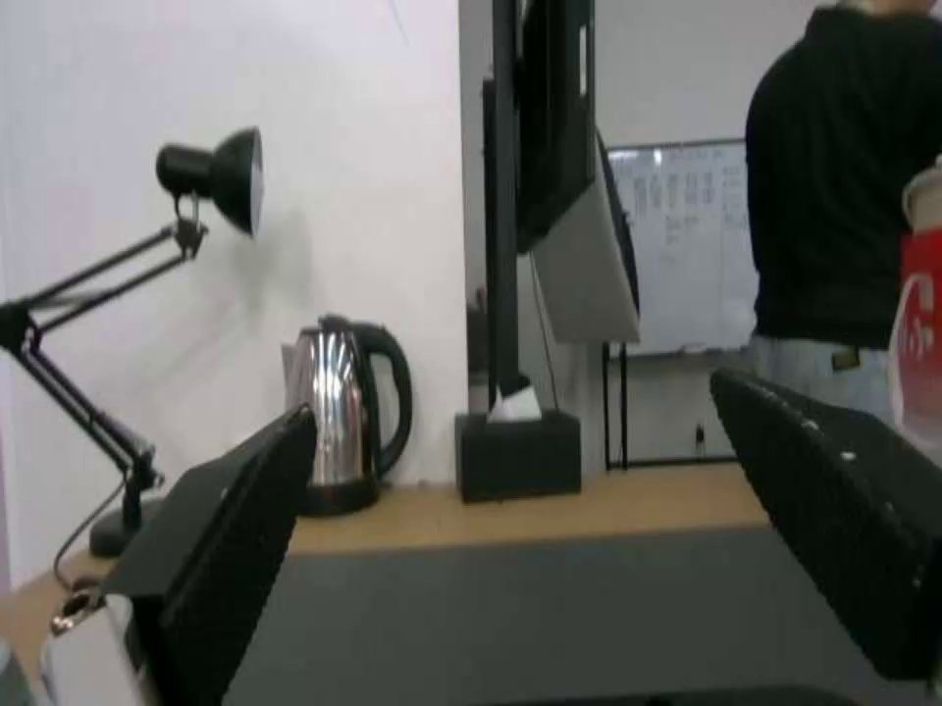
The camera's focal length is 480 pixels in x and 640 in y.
Please tell me how long the black tissue box is. I need it in centimeters. Round it.
roughly 20 centimetres
